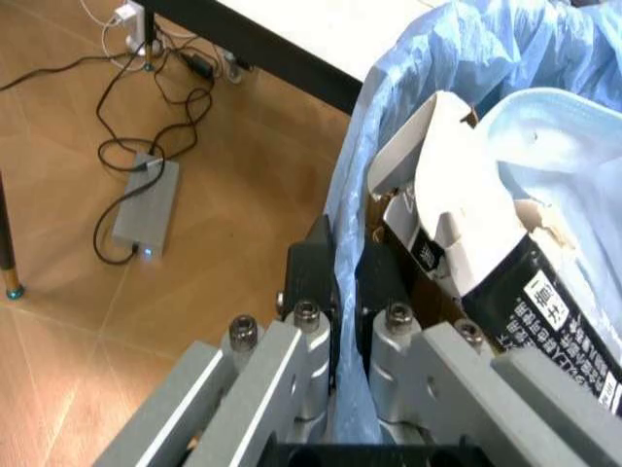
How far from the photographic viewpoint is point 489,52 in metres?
0.134

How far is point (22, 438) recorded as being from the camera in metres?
0.697

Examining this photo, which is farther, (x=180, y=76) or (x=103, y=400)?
(x=180, y=76)

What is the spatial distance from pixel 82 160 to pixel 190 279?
1.512ft

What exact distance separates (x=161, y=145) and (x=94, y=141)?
0.671 ft

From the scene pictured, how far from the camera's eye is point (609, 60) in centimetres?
13.7

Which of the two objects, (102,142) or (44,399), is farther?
(102,142)

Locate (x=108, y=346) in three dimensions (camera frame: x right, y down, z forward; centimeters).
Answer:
(-52.5, 21.9, 82.5)

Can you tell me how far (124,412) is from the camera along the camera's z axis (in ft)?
2.551

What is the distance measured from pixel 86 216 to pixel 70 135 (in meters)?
0.248

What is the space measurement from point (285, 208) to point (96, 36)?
900 millimetres

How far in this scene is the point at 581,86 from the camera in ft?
0.476

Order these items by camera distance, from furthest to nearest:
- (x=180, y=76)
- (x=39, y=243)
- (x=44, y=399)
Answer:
1. (x=180, y=76)
2. (x=39, y=243)
3. (x=44, y=399)

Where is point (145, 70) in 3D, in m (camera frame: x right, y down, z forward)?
(-0.645, -0.492, 1.243)

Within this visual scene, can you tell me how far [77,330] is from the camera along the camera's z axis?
0.814 m

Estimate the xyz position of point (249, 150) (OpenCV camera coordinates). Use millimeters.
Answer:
(-235, -257, 1267)

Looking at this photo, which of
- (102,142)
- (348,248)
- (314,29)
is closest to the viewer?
(348,248)

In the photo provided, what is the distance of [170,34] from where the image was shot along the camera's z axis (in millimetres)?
1357

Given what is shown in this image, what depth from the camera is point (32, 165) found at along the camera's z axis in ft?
3.089

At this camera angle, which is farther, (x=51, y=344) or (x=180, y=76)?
(x=180, y=76)

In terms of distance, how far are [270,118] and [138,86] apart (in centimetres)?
52.2

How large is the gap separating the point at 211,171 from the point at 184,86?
0.339 meters

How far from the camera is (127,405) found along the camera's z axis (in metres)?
0.787
